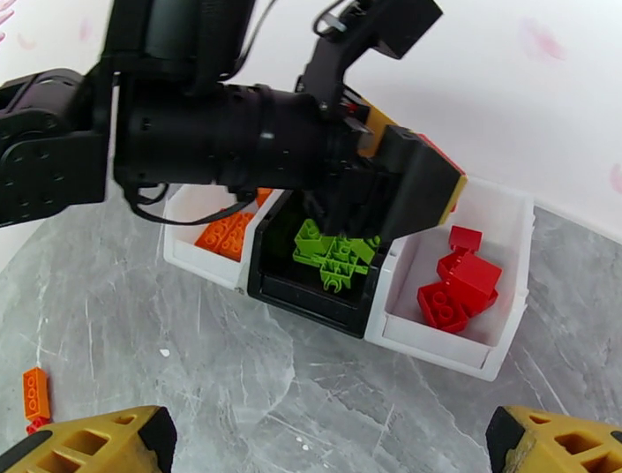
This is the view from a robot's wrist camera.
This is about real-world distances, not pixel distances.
Say how far point <99, 109> is from point <245, 323>.
Answer:
Roughly 10.9 inches.
I'm checking: point <542, 232> further than 25 inches from the camera?
Answer:
Nope.
Tell me: point <99, 109> or point <252, 275>, which is nearer the camera?
Answer:
Point <99, 109>.
distance from camera to point <408, 40>?
Answer:
Roughly 6.8 inches.
Which is at less depth: point <395, 117> or point <19, 159>?
Answer:
Point <19, 159>.
